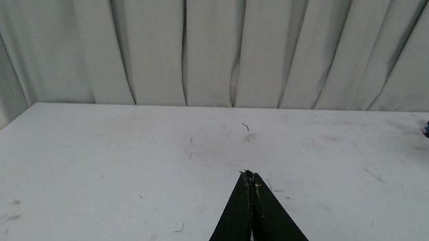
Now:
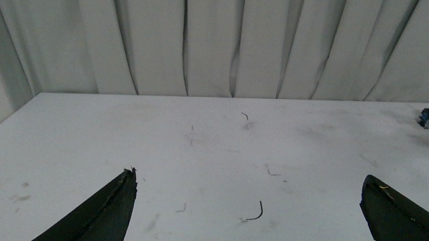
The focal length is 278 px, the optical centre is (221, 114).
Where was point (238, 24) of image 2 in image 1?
[238, 33]
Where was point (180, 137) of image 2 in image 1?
[179, 150]
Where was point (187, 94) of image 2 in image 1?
[186, 104]
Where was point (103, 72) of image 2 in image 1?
[100, 82]
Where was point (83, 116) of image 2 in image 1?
[79, 128]
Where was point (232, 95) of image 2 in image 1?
[233, 105]
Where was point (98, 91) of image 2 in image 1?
[95, 101]
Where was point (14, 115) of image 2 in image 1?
[7, 128]
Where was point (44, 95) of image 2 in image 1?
[39, 106]
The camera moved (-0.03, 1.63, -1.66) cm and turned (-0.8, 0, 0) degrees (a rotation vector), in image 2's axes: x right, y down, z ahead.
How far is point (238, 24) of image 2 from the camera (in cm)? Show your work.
In image 1: (238, 33)
Lens distortion: small
Without the rotation = (238, 33) rotated by (0.8, 0, 0) degrees = (238, 29)
Parallax in y = 29 - 24 = 5 px, too small to triangulate
Estimated depth ≈ 57.9 cm
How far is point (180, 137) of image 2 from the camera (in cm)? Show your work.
In image 1: (179, 150)
Lens distortion: small
Without the rotation = (179, 150) rotated by (0.8, 0, 0) degrees = (179, 146)
Parallax in y = 146 - 137 = 9 px, too small to triangulate
Estimated depth ≈ 54.8 cm
